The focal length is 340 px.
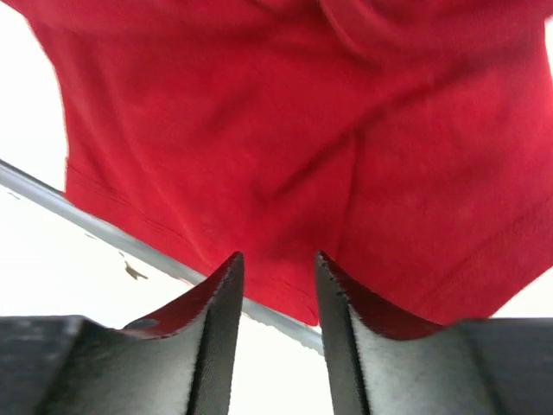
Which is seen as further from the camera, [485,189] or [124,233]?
[124,233]

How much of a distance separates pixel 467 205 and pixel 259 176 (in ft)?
0.310

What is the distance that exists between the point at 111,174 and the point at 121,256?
58mm

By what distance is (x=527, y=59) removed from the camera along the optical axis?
11.8cm

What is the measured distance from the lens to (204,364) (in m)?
0.073

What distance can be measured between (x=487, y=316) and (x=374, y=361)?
141mm

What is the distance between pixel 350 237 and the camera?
0.170 meters

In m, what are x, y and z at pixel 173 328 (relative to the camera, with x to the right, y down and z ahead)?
(-0.023, 0.024, 0.070)

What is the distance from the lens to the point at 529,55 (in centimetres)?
11.8

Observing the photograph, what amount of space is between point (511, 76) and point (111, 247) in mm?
235

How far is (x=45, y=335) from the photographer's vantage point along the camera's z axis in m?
0.033

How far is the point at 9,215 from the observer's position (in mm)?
241

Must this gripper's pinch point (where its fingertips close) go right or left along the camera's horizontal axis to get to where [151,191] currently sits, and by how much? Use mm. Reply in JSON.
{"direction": "left", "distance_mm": 74}

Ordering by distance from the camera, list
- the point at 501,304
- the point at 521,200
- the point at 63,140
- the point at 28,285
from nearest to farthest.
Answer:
the point at 521,200 → the point at 501,304 → the point at 63,140 → the point at 28,285

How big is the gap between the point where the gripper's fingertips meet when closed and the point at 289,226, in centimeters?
2.6

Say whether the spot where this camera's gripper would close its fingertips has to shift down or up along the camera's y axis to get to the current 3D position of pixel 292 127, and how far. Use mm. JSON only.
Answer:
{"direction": "up", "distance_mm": 56}

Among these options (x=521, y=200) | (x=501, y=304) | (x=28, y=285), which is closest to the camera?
(x=521, y=200)

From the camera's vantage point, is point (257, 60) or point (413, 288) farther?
point (413, 288)

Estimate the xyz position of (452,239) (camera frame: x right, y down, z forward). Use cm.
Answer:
(7.8, 1.2, 15.6)

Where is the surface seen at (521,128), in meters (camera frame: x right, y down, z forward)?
(0.092, -0.033, 0.130)

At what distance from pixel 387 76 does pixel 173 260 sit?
0.165m

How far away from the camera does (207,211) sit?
0.598 ft

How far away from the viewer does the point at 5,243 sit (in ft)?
0.831

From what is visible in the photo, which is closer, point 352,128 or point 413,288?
point 352,128

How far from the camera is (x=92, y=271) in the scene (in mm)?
237

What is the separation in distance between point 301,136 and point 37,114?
0.174m

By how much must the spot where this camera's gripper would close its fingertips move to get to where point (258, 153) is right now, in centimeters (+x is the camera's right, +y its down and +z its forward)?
(-1.0, -4.6, 1.1)
